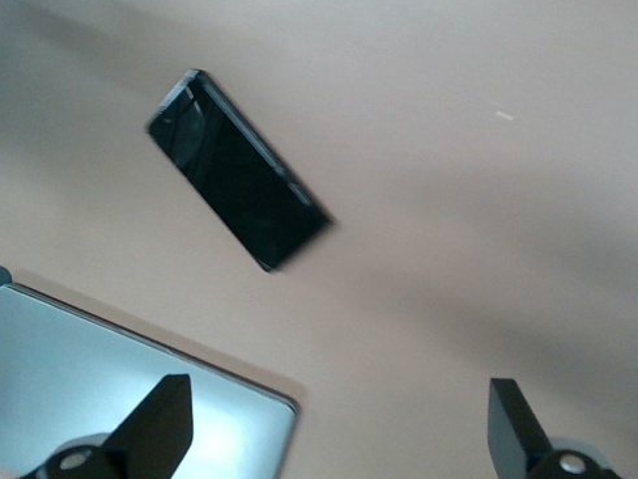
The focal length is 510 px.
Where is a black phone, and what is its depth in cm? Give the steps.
Position in the image: (208, 139)
Endpoints: (169, 93), (300, 246)
Apparent size = √((300 - 169)² + (246 - 93)²) = 201 px
Actual size ≈ 16.0 cm
Depth = focal length · actual size / apparent size = 510 · 16.0 / 201 = 40.6 cm
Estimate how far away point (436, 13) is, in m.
0.351
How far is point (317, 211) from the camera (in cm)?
39.8
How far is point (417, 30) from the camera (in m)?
0.356
